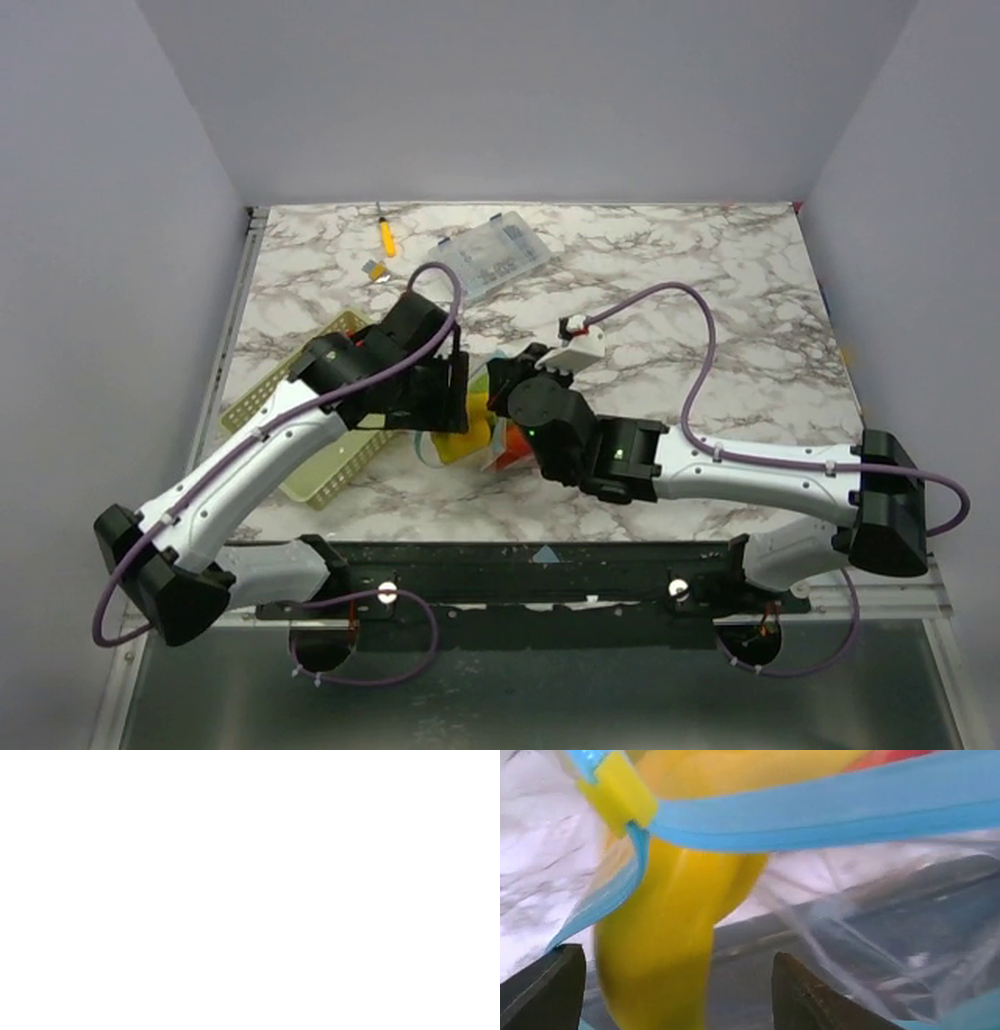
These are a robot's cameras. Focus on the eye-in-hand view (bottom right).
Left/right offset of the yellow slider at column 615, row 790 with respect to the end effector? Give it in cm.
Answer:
Left 1.2 cm
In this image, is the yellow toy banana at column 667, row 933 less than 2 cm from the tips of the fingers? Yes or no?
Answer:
Yes
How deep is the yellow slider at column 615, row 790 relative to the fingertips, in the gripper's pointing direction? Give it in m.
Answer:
0.016 m
